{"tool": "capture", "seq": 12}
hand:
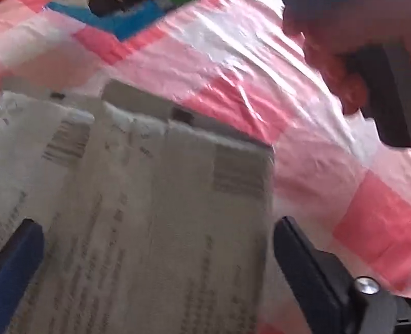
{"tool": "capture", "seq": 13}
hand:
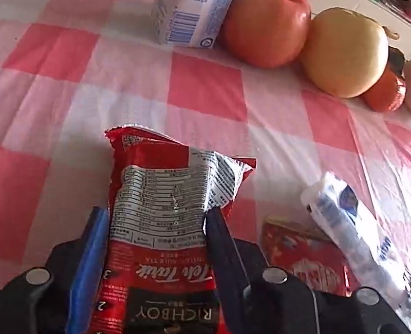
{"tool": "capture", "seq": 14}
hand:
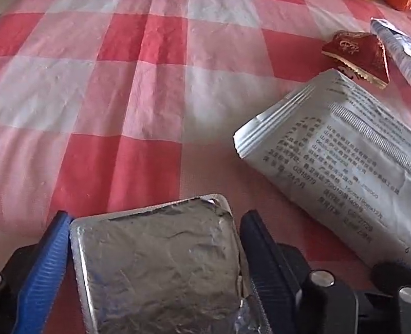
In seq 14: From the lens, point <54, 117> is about 6 inches away.
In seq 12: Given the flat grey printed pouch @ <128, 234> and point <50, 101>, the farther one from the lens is point <50, 101>.
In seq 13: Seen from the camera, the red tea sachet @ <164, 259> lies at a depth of 5 inches.
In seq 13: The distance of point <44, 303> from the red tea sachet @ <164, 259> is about 2 inches.
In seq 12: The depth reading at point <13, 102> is 6 inches.
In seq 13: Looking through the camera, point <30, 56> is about 7 inches away.
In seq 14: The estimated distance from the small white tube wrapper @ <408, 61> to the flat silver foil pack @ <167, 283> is 9 inches.
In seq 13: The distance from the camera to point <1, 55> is 7 inches.
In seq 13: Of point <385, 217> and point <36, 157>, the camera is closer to point <36, 157>.
